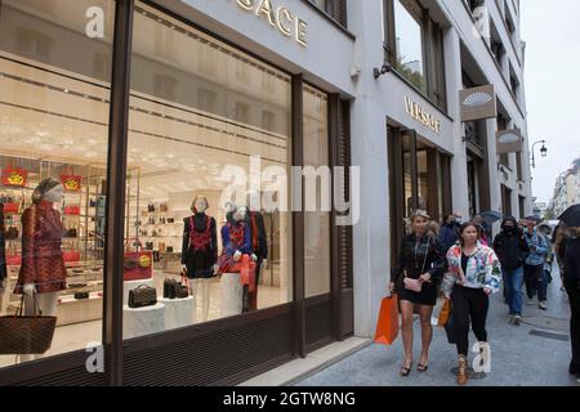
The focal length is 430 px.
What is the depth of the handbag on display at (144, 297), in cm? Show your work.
Endpoints: (128, 296), (156, 296)
Actual span ≈ 30.4 cm
Span in pixels = 156 - 128 = 28 px
Distance from the camera = focal length · actual span / span in pixels = 430 · 30.4 / 28 = 466.9 cm
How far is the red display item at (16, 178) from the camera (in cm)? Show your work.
Endpoints: (1, 176), (27, 176)
Actual span ≈ 27.1 cm
Span in pixels = 27 - 1 = 26 px
Distance from the camera = focal length · actual span / span in pixels = 430 · 27.1 / 26 = 448.2 cm
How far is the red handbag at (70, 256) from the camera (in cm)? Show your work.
Endpoints: (63, 255), (80, 255)
Actual span ≈ 17.9 cm
Span in pixels = 80 - 63 = 17 px
Distance from the camera = focal length · actual span / span in pixels = 430 · 17.9 / 17 = 452.8 cm
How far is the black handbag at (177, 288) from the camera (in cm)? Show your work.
Endpoints: (162, 288), (188, 288)
Actual span ≈ 30.5 cm
Span in pixels = 188 - 162 = 26 px
Distance from the camera = focal length · actual span / span in pixels = 430 · 30.5 / 26 = 504.4 cm
